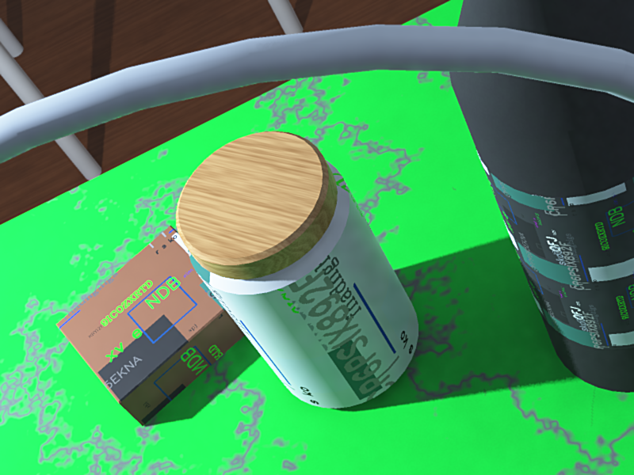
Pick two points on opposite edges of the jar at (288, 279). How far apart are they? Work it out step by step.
Actual size ≈ 7.2 cm
Opposite edges: (235, 321), (365, 220)
Size in pixels = √((365 - 235)² + (321 - 220)²) = 165 px
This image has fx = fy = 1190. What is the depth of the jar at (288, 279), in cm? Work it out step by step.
Distance from the camera = focal length · actual size / size in pixels = 1190 · 7.2 / 165 = 51.9 cm
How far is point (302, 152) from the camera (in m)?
0.499
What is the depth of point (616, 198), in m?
0.417
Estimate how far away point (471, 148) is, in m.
0.641
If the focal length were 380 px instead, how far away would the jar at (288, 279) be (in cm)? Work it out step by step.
Distance from the camera = focal length · actual size / size in pixels = 380 · 7.2 / 165 = 16.6 cm
